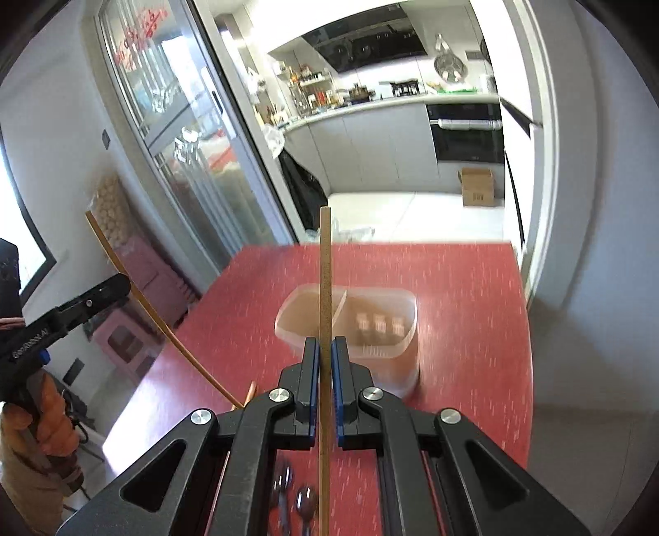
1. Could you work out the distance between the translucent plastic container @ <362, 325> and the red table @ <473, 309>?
19.5 cm.
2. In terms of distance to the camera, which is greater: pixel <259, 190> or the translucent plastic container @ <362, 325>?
Pixel <259, 190>.
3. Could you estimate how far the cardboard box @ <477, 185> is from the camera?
136.2 cm.
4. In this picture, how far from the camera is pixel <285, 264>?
63.4 cm.
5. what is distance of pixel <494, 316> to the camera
32.9 cm.
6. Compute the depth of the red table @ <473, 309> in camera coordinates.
35.3 cm.
